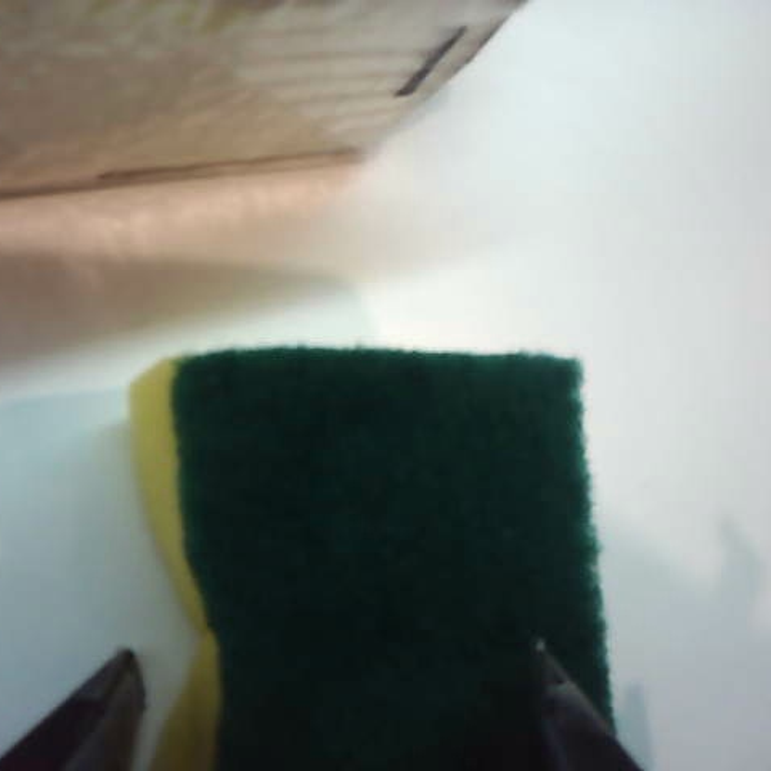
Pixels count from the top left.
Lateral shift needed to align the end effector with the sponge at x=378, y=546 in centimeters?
right 0.6 centimetres
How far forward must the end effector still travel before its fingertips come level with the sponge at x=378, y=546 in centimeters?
1.2 centimetres
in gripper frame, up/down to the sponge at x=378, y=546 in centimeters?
up 1.2 centimetres
